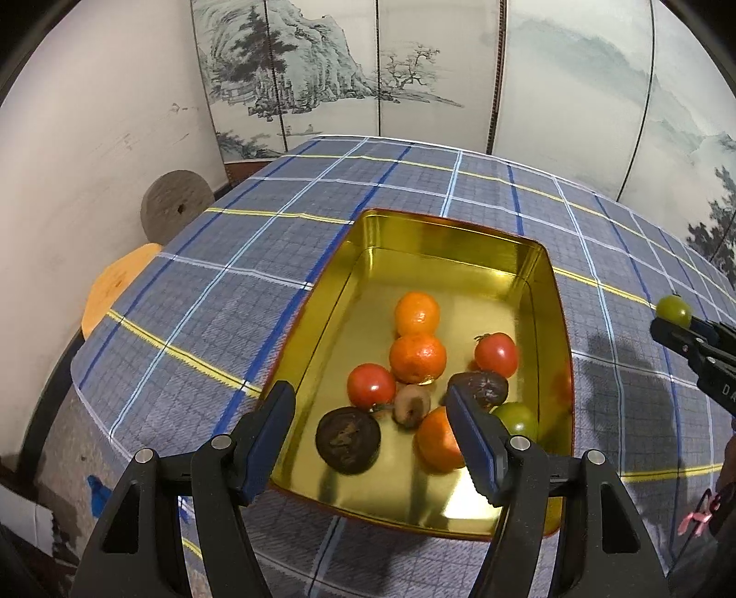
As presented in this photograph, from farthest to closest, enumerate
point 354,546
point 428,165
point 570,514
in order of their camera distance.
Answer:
1. point 428,165
2. point 354,546
3. point 570,514

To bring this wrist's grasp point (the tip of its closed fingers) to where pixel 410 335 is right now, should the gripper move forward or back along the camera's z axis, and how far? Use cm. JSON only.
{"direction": "forward", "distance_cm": 5.1}

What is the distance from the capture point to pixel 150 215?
41.16 inches

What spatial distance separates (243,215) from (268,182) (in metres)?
0.10

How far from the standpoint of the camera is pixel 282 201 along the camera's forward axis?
37.1 centimetres

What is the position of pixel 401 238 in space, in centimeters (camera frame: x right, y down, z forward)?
(3.2, -7.1, 26.7)

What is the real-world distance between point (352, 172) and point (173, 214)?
1.28 metres

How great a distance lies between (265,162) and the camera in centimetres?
131.8

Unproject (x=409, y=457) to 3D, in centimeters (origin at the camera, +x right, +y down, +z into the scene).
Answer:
(2.6, 9.4, 16.2)

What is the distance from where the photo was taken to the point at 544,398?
0.17 metres

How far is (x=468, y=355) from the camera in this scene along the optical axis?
0.21 metres

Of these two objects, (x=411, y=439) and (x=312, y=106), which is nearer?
(x=411, y=439)

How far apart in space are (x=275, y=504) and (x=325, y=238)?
0.857 feet

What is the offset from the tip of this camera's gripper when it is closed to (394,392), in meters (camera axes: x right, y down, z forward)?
(0.017, 0.017, 0.042)

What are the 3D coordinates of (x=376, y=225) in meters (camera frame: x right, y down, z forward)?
(0.008, -0.082, 0.262)

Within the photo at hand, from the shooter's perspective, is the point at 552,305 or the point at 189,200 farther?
the point at 189,200

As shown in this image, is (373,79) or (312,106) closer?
(373,79)

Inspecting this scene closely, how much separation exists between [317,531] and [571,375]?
181 mm

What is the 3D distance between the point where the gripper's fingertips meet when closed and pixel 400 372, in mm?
53

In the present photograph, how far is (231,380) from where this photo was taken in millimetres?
199

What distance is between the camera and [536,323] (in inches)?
8.57

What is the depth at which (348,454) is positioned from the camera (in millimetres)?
144

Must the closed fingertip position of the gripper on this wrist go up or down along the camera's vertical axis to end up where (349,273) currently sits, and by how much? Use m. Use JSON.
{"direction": "up", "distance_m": 0.070}

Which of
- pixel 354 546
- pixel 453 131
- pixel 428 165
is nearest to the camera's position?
pixel 354 546

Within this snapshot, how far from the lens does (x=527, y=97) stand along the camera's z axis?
55.2cm

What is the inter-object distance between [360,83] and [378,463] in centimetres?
123.4

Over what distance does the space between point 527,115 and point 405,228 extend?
757 millimetres
